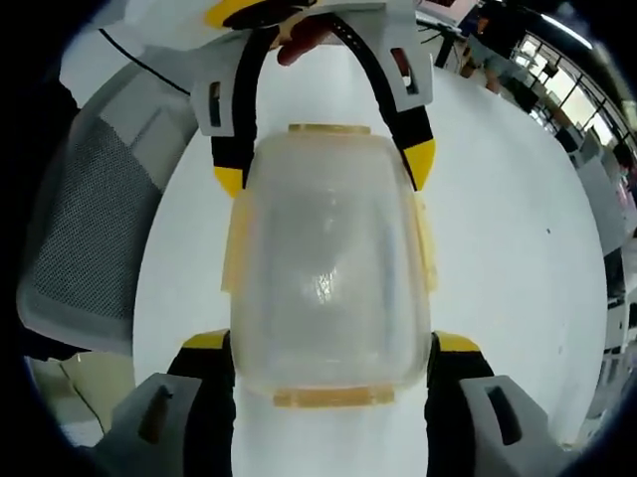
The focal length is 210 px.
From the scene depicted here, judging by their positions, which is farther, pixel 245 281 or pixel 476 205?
pixel 476 205

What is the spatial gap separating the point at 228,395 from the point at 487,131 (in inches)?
19.55

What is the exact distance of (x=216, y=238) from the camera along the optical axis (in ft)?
0.609

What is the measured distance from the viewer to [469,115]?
0.288m

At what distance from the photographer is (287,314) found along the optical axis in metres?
0.123

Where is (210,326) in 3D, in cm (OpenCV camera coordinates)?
(-10.4, 7.5, 15.8)

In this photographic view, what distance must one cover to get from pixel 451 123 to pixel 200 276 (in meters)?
0.411

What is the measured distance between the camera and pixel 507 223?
20.7cm

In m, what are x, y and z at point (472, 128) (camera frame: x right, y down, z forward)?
(0.261, -0.204, 0.271)

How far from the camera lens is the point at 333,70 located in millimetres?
307

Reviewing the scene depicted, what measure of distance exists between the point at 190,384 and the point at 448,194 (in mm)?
273

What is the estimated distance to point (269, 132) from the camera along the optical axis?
0.235m

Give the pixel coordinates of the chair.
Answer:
(91, 229)

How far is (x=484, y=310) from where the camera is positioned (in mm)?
169

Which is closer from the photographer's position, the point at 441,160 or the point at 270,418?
the point at 270,418

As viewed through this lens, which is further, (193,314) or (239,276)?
(193,314)

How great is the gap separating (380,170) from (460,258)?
12.7 centimetres

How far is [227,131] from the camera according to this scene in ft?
0.314
